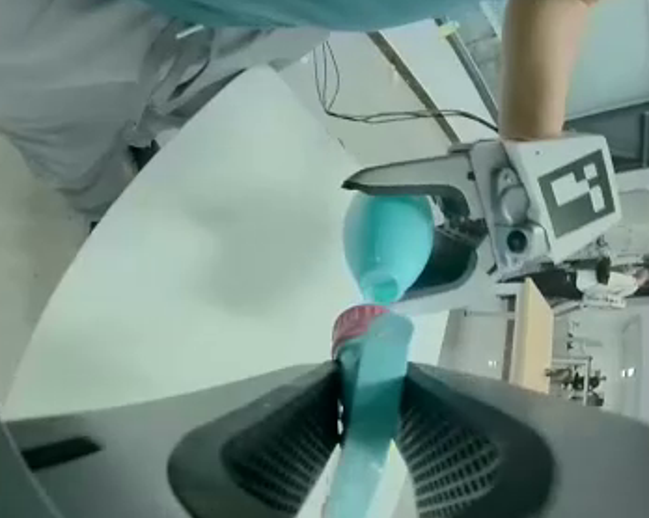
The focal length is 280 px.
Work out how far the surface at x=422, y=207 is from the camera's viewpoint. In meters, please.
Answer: 0.194 m
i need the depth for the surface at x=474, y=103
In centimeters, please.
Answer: 223.1 cm
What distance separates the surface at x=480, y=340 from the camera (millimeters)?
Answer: 2638 mm
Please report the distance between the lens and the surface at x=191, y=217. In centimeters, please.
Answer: 29.5 cm
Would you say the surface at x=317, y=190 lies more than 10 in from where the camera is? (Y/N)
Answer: Y
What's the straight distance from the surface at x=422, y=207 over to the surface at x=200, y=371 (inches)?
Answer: 10.7 in
